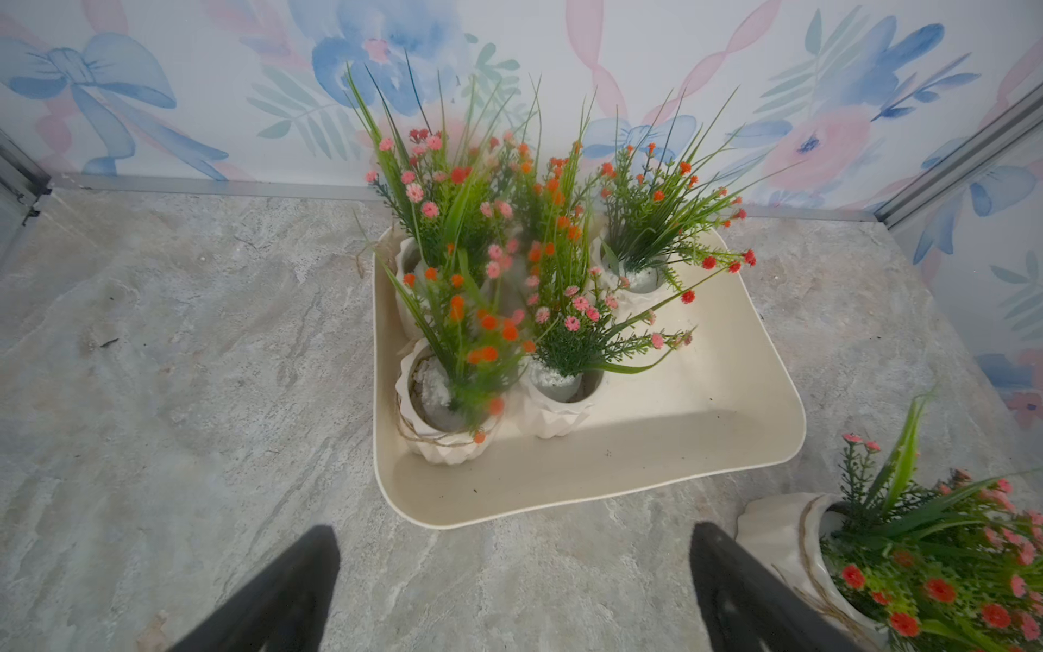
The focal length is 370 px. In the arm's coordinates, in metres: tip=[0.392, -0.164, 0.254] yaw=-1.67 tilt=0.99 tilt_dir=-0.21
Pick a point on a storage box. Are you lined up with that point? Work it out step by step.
Storage box: at (678, 446)
Going straight down, the gripper lands at: (467, 546)
Error right in the image ≈ 0.206 m
Error up in the image ≈ 0.082 m
Image right, in the arm's axes = (cos(yaw), sin(yaw)) = (cos(-1.67), sin(-1.67)) = (-0.099, -0.995)
Image up, in the arm's axes = (-sin(yaw), cos(yaw)) = (0.995, -0.099)
Move = error right × image right + error up × image up = 0.206 × (-0.099, -0.995) + 0.082 × (0.995, -0.099) = (0.061, -0.213) m
Target = tip + move = (0.392, -0.164) + (0.061, -0.213) = (0.453, -0.377) m
Distance to move = √(0.061² + (-0.213)²) = 0.222 m
Lined up (within 0.02 m)? 0.222 ≥ 0.02, so no
